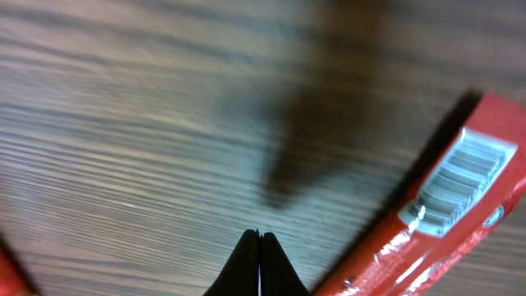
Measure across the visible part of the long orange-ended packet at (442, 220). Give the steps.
Physical span ≈ 2.9 cm
Edges: (407, 190), (474, 247)
Apparent span = √((474 - 407)² + (247 - 190)²) = 88 px
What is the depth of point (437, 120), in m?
0.07
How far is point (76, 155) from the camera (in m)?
0.11
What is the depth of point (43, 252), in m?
0.16
